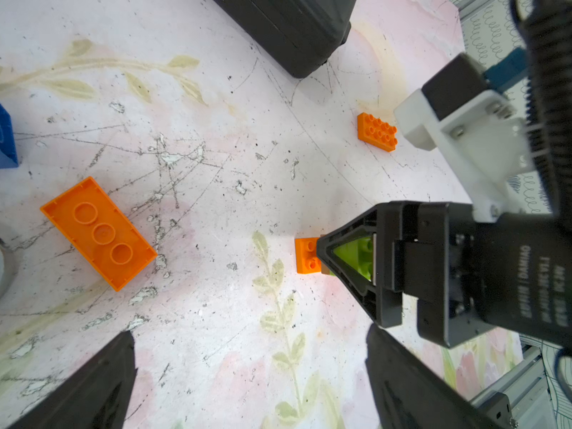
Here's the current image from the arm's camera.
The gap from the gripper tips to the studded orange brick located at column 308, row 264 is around 141 millimeters.
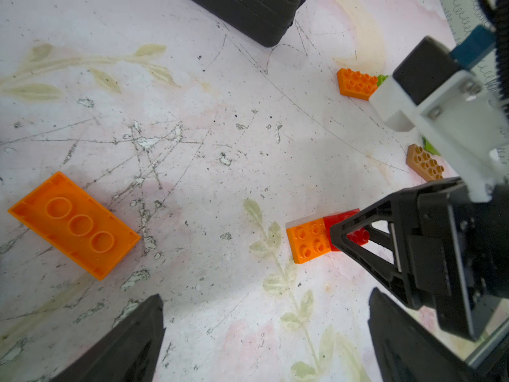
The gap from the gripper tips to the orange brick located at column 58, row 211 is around 139 millimeters.
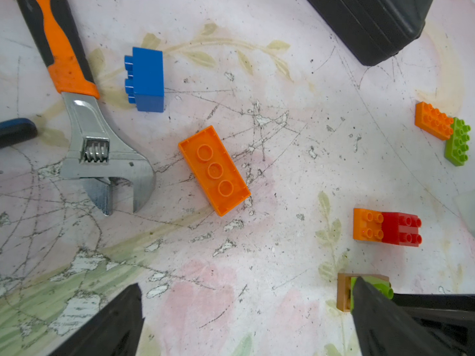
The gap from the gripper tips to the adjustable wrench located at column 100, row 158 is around 130 millimeters.
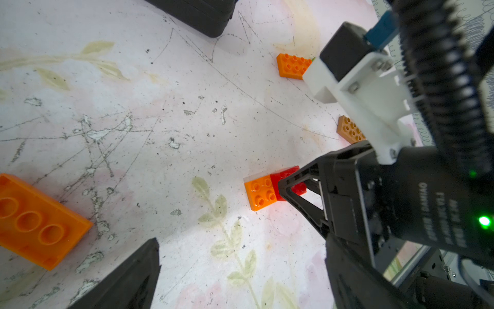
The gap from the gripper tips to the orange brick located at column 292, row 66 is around 258 millimeters.
